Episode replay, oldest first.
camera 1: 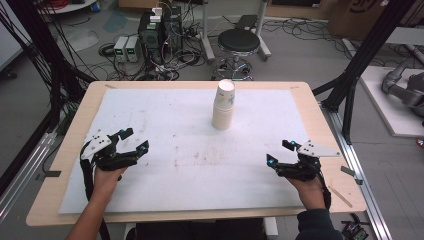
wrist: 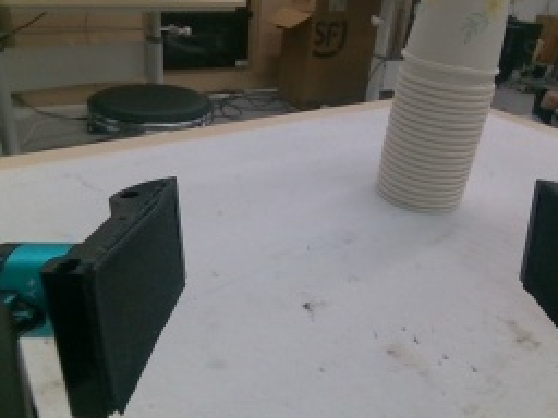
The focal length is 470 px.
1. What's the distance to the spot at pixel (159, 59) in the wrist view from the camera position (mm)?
1919 mm
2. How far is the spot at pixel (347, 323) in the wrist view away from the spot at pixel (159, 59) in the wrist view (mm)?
1867 mm
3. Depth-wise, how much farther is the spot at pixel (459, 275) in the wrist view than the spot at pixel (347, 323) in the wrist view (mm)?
45 mm
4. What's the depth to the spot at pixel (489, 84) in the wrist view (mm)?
327 mm
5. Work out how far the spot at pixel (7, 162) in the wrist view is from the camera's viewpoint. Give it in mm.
380 mm
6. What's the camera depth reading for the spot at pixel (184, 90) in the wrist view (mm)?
1346 mm
